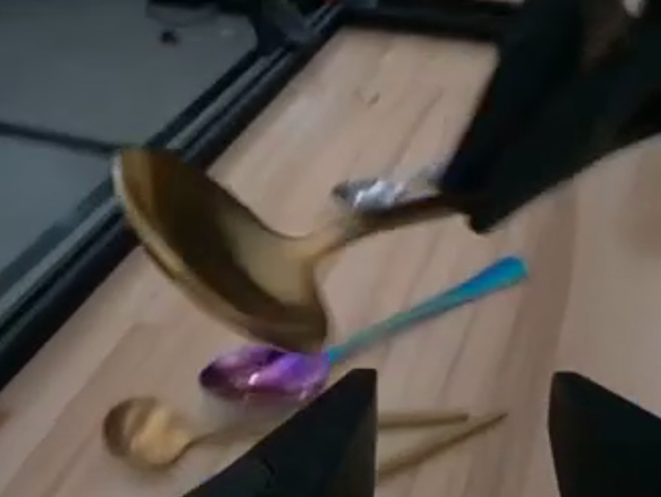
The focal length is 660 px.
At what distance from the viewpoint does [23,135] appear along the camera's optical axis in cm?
230.6

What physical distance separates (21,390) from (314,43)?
415mm

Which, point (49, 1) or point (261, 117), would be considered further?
point (49, 1)

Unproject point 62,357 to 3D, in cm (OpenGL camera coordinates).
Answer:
(-14.7, -6.1, -38.2)

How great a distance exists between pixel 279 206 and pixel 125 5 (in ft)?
9.652

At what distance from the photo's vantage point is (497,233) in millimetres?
428

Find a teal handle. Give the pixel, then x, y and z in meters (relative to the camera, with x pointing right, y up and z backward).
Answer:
(352, 345), at (0.013, -0.054, -0.368)

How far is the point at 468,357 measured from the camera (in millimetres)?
353

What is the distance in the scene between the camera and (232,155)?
0.525m

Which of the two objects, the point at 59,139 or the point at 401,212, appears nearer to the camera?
the point at 401,212

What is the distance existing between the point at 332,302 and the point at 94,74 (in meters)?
2.469

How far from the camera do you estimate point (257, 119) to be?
0.563m

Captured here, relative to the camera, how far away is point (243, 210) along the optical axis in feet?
0.497

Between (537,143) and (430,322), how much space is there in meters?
0.233

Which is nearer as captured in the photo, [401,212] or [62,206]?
[401,212]

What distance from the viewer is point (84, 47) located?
2785 mm

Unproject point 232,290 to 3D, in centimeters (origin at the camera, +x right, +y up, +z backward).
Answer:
(-1.8, -0.8, -13.0)

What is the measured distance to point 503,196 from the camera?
0.156 metres
